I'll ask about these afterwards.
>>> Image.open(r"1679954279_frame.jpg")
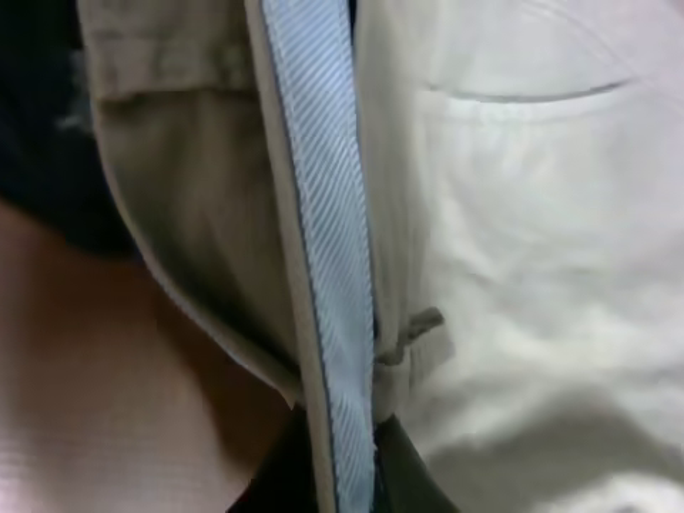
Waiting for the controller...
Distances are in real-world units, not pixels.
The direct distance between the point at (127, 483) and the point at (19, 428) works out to 3.1 centimetres.
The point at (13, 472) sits 11.3 centimetres from the camera.
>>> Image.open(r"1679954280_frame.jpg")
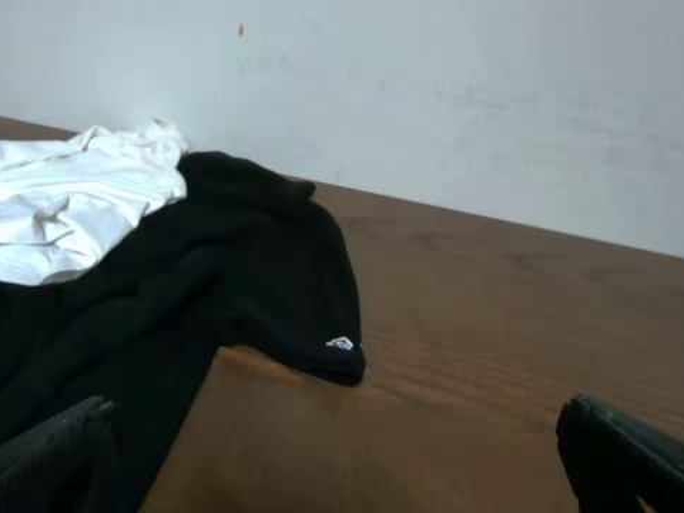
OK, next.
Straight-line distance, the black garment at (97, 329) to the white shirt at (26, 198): 15.8 centimetres.
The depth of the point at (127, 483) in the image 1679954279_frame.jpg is 12.5 centimetres.
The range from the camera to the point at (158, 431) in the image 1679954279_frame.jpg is 12.9 centimetres.
